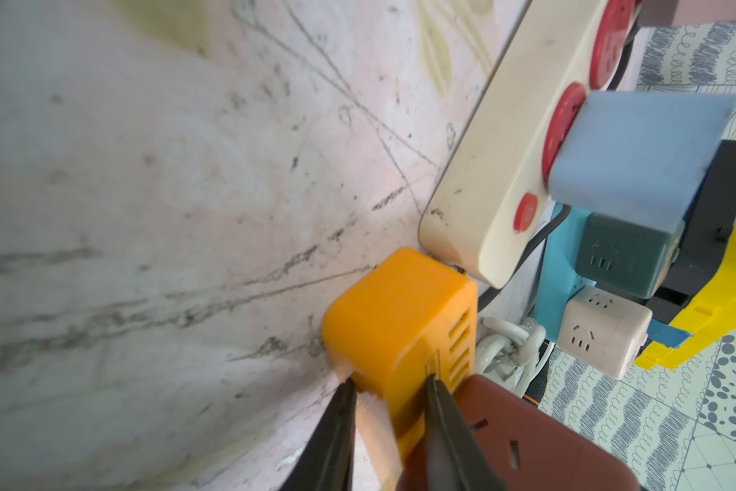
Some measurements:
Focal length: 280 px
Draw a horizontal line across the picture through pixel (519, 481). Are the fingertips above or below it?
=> Above.
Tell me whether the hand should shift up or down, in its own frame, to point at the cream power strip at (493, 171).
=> up
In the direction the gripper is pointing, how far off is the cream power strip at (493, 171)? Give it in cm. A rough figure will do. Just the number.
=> 4
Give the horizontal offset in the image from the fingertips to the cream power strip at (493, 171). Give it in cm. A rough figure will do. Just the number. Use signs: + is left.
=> -4
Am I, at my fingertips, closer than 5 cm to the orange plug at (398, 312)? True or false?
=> True.
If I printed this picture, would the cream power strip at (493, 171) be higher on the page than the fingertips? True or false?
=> True.
